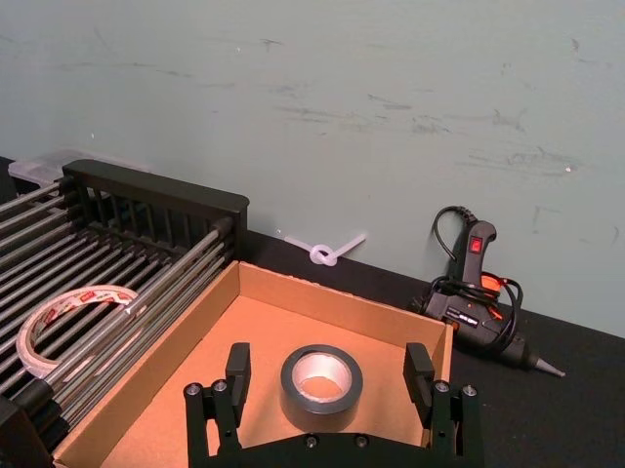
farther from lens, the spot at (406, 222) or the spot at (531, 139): The spot at (406, 222).
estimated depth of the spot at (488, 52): 0.291 meters.
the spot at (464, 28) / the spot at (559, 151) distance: 0.122 meters.
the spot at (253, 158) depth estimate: 0.435 meters.
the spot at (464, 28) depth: 0.290 meters.
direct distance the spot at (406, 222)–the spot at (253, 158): 0.184 meters.
